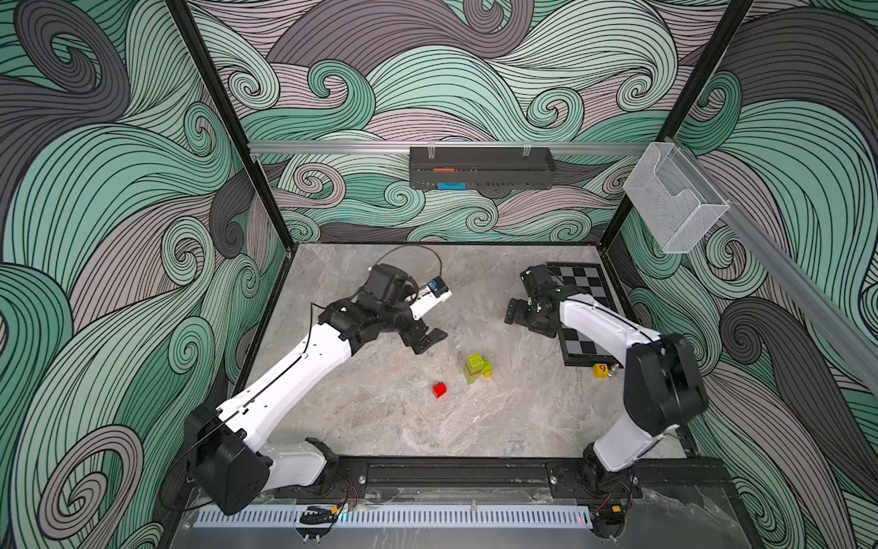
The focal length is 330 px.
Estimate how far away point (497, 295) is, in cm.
111.5
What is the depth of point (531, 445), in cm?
80.0
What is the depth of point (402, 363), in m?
0.94
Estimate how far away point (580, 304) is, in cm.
62.2
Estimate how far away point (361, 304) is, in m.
0.58
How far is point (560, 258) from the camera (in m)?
1.20
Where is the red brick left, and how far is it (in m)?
(439, 390), 0.865 m
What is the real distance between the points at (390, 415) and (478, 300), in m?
0.44
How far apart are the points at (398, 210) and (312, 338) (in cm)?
74.4
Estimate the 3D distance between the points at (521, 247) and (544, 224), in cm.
11.5
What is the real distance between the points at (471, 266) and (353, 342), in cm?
71.3
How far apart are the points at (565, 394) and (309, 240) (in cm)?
100.9
